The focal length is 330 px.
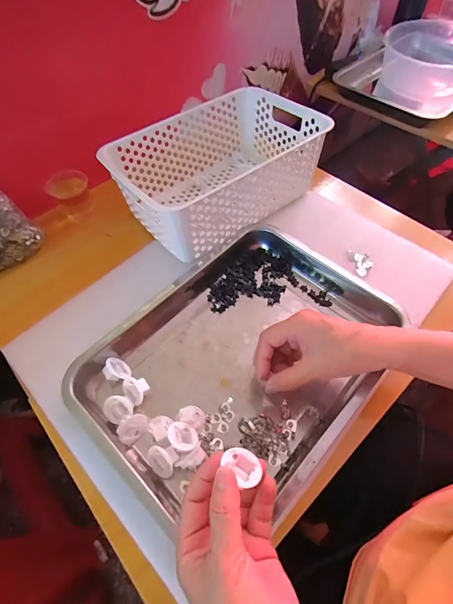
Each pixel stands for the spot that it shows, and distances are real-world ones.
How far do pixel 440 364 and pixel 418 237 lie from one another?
327mm

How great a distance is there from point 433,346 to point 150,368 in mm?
318

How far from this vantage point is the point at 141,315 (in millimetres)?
431

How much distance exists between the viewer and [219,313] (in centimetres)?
47.0

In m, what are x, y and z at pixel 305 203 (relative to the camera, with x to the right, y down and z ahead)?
(0.141, -0.176, 0.592)

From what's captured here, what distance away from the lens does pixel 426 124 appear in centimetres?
67.8

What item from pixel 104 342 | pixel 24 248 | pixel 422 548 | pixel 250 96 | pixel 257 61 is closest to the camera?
pixel 422 548

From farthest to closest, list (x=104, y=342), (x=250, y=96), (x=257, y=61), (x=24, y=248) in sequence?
(x=257, y=61)
(x=250, y=96)
(x=24, y=248)
(x=104, y=342)

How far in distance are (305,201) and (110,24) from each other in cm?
40.5

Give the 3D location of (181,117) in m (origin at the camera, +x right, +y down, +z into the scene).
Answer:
(-0.076, -0.313, 0.562)

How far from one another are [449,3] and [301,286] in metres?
0.96

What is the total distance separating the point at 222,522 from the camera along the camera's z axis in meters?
0.23

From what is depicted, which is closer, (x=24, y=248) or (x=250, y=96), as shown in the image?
(x=24, y=248)

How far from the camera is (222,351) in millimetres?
436

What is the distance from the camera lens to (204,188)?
61.8cm

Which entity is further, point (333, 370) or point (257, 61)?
point (257, 61)

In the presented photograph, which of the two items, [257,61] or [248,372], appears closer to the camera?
[248,372]

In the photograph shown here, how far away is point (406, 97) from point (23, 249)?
2.867 ft

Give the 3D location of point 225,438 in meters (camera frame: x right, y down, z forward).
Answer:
(-0.001, 0.156, 0.376)

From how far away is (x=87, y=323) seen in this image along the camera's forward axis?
48.2cm

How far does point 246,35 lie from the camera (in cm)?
66.4

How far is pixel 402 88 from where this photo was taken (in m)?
0.75

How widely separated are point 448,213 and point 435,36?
1.366 ft
